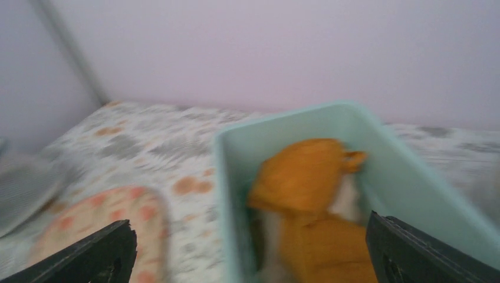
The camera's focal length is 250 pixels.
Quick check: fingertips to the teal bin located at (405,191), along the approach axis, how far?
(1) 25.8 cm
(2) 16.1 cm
(2) 16.1 cm
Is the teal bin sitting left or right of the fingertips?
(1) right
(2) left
(1) right
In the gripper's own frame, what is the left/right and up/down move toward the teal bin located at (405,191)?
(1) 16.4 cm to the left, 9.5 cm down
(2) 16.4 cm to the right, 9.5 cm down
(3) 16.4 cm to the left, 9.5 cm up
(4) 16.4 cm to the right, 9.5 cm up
(2) 16.4 cm to the right, 9.5 cm down
